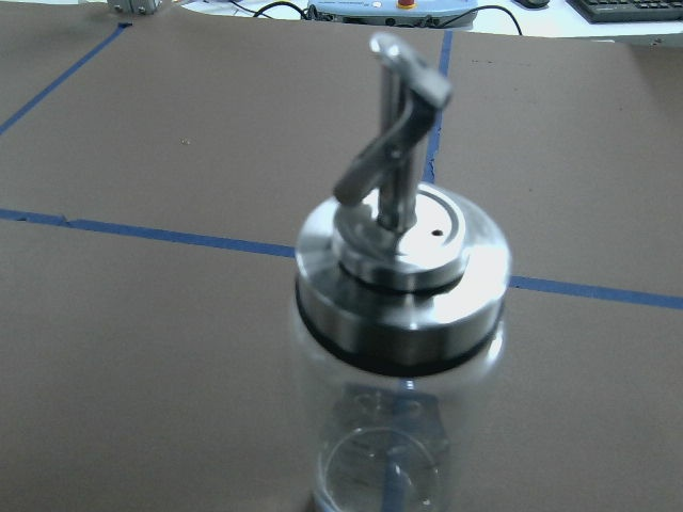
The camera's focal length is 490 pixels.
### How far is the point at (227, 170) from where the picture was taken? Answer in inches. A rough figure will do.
It's 16 in away.

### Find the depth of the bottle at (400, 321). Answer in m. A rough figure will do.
Approximately 0.11 m.

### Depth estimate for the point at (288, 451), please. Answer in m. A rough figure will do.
It's roughly 0.25 m from the lens.

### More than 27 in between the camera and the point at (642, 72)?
no

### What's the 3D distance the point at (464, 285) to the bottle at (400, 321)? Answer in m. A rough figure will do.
Best guess: 0.02 m.

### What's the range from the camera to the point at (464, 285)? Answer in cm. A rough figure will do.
It's about 11 cm away.

